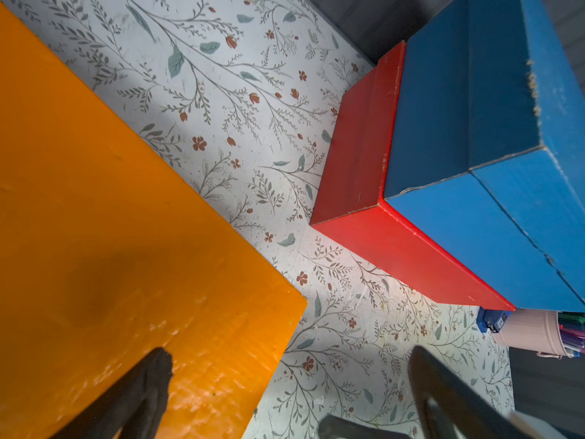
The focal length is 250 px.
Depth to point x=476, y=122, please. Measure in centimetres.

19.8

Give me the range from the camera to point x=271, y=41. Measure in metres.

0.365

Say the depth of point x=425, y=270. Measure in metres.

0.361

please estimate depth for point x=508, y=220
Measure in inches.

8.7

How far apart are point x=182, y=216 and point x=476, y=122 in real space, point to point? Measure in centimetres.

22.8

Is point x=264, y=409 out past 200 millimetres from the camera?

Yes.

